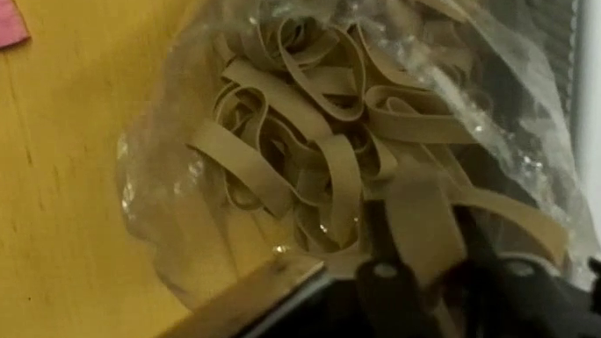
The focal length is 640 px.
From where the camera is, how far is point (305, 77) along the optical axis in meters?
0.25

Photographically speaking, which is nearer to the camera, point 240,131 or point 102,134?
point 240,131

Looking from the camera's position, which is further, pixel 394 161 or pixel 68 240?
pixel 68 240

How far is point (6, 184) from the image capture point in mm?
474

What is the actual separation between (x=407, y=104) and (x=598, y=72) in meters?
0.07

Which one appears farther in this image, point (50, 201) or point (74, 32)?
point (50, 201)

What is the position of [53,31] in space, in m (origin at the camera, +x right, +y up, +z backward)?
(-0.162, 0.090, -0.425)

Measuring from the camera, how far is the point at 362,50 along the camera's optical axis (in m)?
0.24

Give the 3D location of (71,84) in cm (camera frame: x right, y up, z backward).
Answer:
(-15.4, 5.7, -43.7)

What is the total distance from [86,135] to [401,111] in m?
0.27

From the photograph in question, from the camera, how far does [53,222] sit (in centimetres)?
48.0

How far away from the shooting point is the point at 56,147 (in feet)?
1.50

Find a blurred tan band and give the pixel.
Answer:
(420, 230)

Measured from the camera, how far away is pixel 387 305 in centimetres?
10.8

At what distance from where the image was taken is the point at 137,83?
43.0 centimetres

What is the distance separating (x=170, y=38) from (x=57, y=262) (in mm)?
202

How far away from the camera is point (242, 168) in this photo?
25.4 centimetres

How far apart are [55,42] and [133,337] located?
235 millimetres
